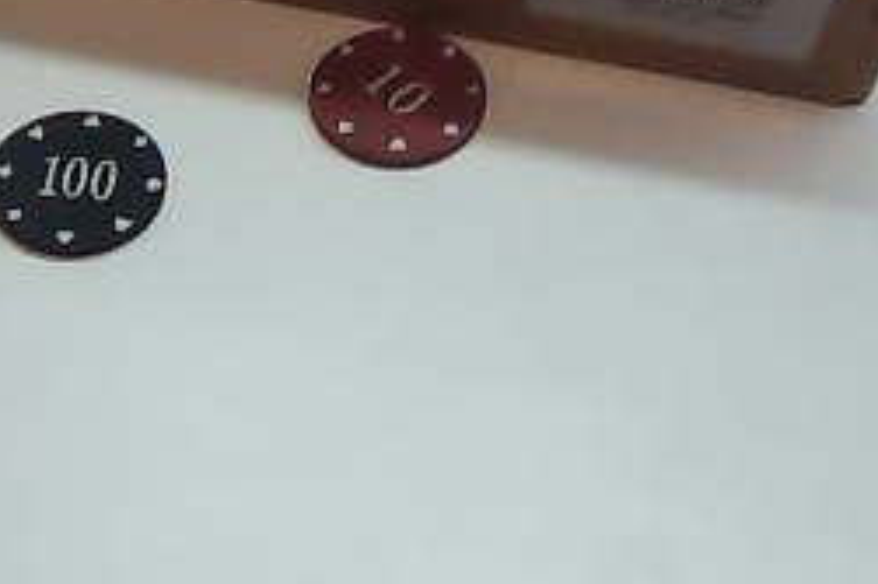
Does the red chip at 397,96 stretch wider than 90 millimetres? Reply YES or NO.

NO

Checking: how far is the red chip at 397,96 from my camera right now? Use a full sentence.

The range from the camera to the red chip at 397,96 is 34.4 centimetres.

